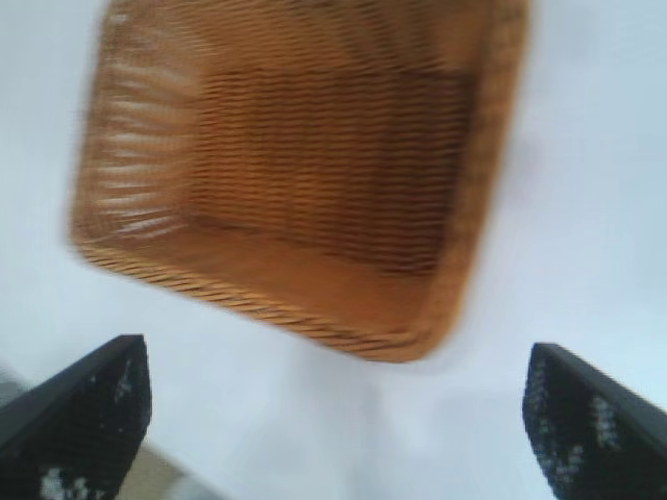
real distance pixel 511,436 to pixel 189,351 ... 0.244 metres
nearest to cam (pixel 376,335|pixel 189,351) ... pixel 376,335
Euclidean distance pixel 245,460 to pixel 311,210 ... 0.191 metres
